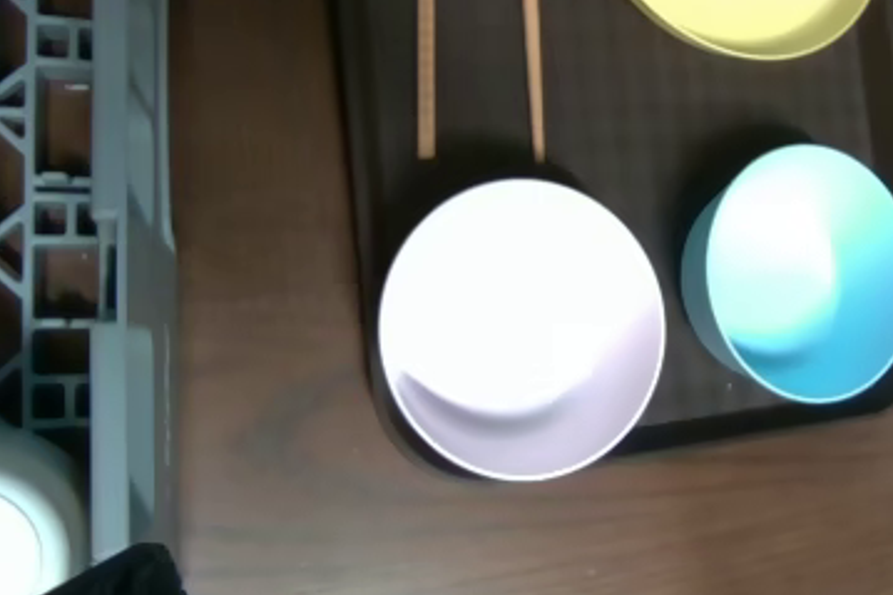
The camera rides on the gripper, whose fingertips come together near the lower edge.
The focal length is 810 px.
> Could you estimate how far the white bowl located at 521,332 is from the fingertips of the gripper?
26.9 centimetres.
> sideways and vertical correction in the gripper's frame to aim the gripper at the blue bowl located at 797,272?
Right: 12.3 centimetres, then down: 10.0 centimetres.
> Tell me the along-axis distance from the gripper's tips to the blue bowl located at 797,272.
30.6 centimetres.
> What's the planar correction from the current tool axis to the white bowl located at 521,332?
Left: 1.6 centimetres, then down: 10.3 centimetres.
